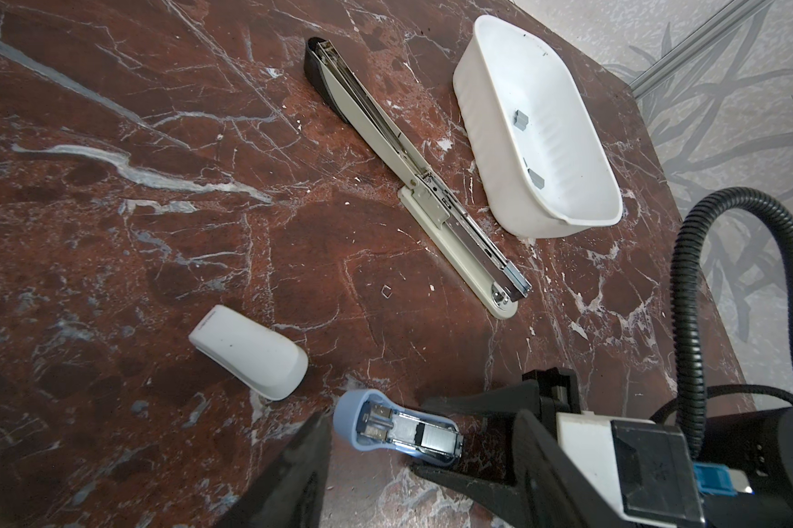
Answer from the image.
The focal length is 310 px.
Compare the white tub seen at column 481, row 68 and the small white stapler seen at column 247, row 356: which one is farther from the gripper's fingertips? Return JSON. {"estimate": "white tub"}
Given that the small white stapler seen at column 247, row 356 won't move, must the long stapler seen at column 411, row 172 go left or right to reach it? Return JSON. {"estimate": "left"}
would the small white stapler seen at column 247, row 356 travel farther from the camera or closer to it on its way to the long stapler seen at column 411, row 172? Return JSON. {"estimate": "farther"}
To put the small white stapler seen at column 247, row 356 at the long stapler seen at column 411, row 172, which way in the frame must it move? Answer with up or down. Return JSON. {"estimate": "up"}
